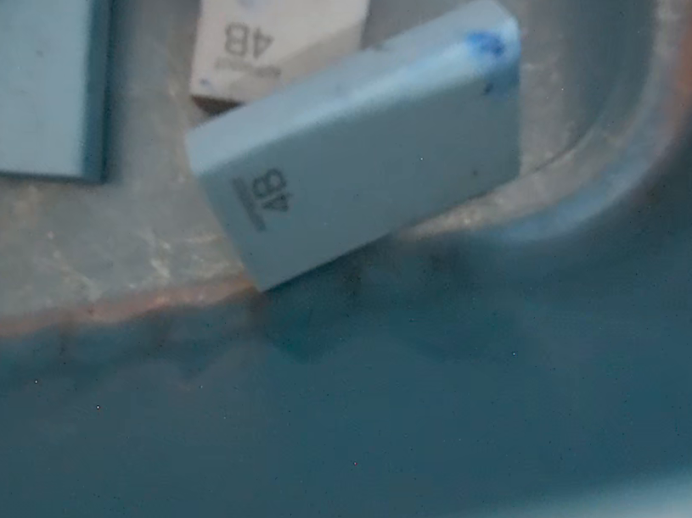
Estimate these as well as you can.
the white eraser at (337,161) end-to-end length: 43 mm.
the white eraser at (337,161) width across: 24 mm.
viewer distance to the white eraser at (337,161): 76 mm.
